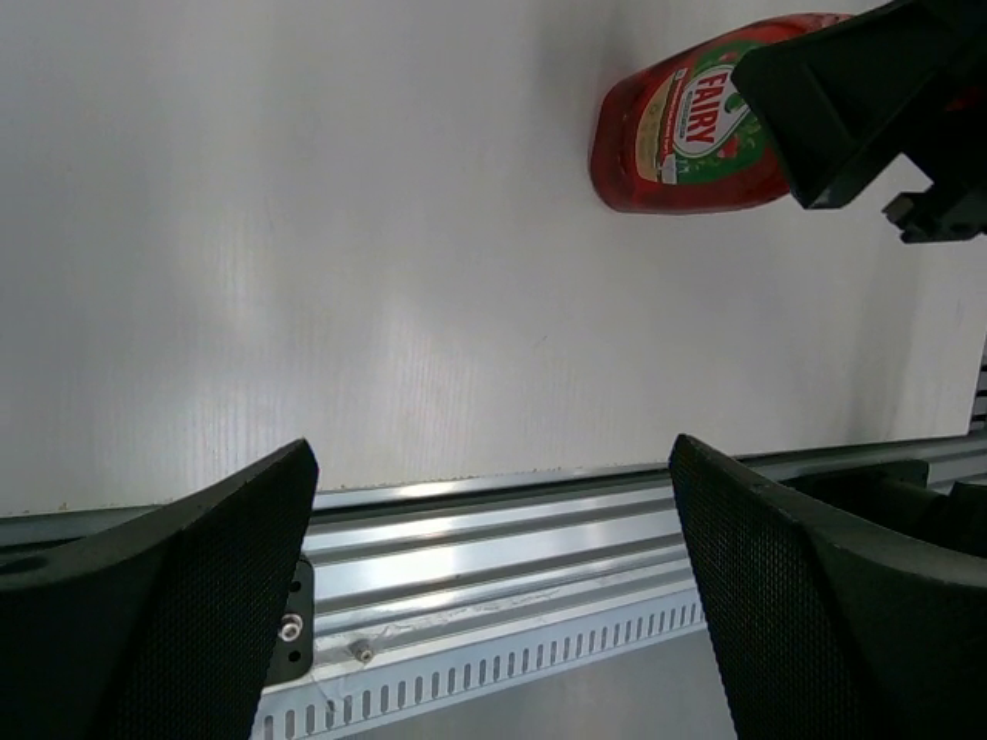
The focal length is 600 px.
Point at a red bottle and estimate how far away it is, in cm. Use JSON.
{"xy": [680, 147], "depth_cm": 30.7}
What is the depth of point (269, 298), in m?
0.294
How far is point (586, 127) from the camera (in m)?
0.363
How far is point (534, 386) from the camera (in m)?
0.376
